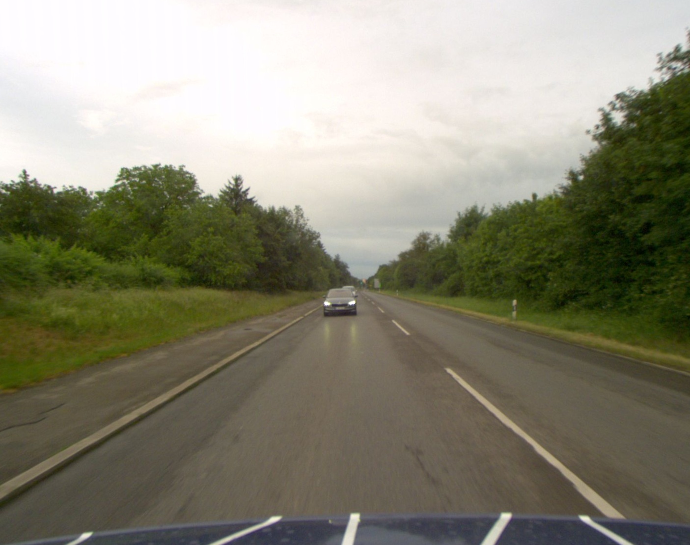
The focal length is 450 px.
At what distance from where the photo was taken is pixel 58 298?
13874mm

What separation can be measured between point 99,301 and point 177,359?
770 centimetres

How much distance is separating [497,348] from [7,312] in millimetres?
13813

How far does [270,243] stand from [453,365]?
116 feet

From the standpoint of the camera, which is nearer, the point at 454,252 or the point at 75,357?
the point at 75,357

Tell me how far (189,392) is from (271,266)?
120 feet

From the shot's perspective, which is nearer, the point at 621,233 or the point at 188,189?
the point at 621,233

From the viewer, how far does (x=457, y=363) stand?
9.64 m

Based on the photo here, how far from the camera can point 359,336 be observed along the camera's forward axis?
14.5 metres

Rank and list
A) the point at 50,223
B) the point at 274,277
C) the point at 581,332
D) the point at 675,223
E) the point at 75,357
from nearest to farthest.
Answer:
the point at 75,357
the point at 675,223
the point at 581,332
the point at 50,223
the point at 274,277

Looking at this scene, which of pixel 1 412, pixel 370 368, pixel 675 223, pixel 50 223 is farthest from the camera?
pixel 50 223

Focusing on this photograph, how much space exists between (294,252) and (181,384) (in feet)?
142

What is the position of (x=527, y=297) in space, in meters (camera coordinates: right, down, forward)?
(10.95, 1.51, 26.42)

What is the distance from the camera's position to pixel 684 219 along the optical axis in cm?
1148

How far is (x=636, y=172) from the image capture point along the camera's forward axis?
37.6 feet

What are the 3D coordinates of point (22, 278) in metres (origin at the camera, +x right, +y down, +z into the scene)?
(-10.28, 0.21, 14.59)

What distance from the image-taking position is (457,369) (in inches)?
348

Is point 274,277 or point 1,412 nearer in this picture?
point 1,412

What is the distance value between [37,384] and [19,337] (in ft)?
16.3

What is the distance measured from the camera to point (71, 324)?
12.6m

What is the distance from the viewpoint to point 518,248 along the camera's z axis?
26.4m

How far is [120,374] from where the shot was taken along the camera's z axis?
8.31 m

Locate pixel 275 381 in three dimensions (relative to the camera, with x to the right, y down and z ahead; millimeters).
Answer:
(-1247, 1984, 8069)
